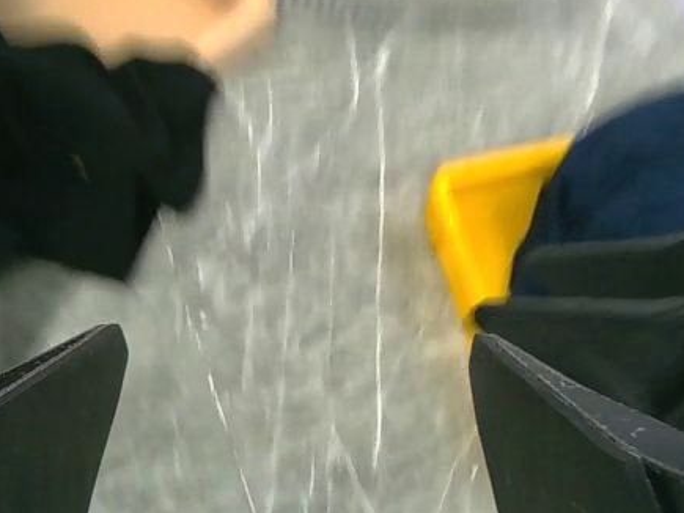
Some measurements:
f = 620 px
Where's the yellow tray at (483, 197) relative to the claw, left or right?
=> Right
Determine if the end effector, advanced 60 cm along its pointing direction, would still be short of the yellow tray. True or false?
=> False
